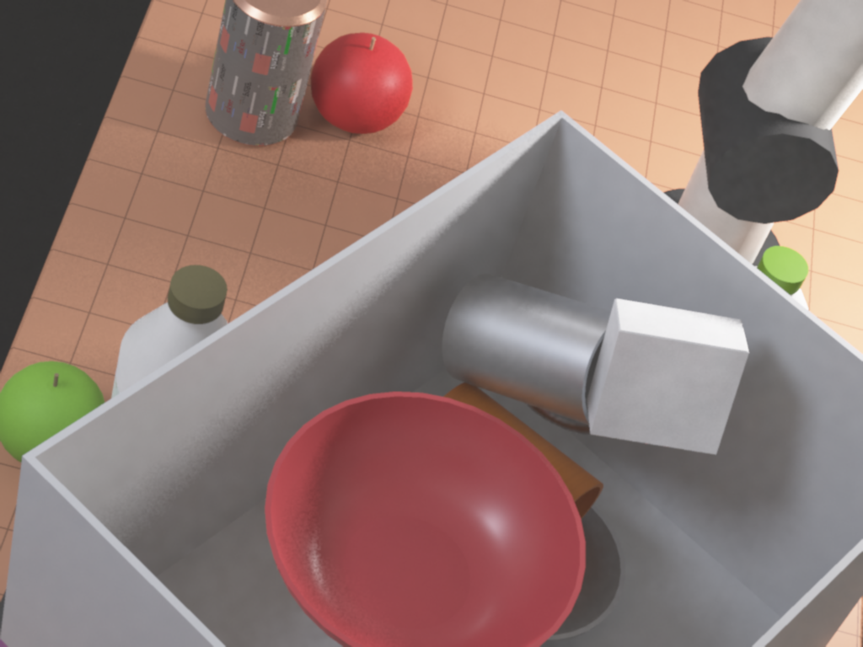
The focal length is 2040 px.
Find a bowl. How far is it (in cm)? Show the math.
Pixel: (423, 526)
Endpoints: (265, 519), (580, 519)
Size in pixels = 580 - 265 = 315 px
Physical size ≈ 16.6 cm
Distance = focal length * physical size / size in pixels = 2040 * 16.6 / 315 = 107.5 cm
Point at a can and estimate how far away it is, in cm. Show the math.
Pixel: (262, 68)
Endpoints: (214, 58), (308, 76)
Size in pixels = sqrt((308 - 214)^2 + (76 - 58)^2) = 96 px
Physical size ≈ 6.4 cm
Distance = focal length * physical size / size in pixels = 2040 * 6.4 / 96 = 136.0 cm
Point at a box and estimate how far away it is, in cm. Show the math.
Pixel: (667, 376)
Endpoints: (597, 365), (736, 389)
Size in pixels = sqrt((736 - 597)^2 + (389 - 365)^2) = 141 px
Physical size ≈ 7.7 cm
Distance = focal length * physical size / size in pixels = 2040 * 7.7 / 141 = 111.4 cm
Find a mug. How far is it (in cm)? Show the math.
Pixel: (526, 347)
Endpoints: (513, 399), (546, 291)
Size in pixels = sqrt((546 - 513)^2 + (399 - 291)^2) = 113 px
Physical size ≈ 6.4 cm
Distance = focal length * physical size / size in pixels = 2040 * 6.4 / 113 = 115.5 cm
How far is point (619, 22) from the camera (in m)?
1.592
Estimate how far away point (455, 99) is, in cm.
149.4
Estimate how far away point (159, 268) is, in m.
1.329
